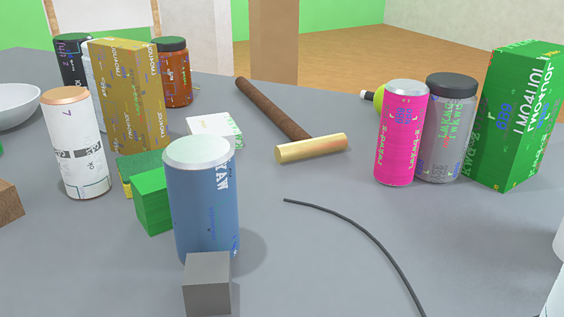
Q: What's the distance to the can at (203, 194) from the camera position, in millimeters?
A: 366 mm.
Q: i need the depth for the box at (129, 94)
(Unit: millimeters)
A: 551 mm.
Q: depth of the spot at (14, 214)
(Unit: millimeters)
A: 477 mm.
